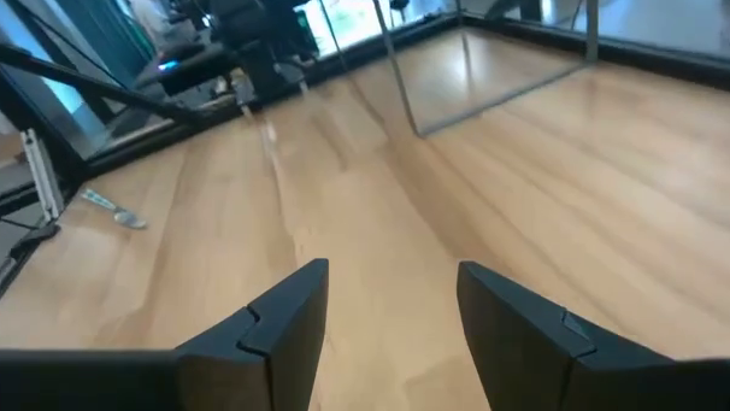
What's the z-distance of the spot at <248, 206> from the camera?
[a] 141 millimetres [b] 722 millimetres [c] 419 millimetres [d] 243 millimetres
c
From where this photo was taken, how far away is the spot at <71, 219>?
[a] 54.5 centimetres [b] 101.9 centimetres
a
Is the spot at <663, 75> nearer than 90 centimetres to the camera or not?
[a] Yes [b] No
a
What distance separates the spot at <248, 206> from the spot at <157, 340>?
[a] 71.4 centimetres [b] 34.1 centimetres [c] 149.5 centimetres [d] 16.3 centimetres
d
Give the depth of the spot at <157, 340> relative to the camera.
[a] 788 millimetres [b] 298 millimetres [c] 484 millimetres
b
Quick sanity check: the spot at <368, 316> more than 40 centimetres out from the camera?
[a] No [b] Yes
a
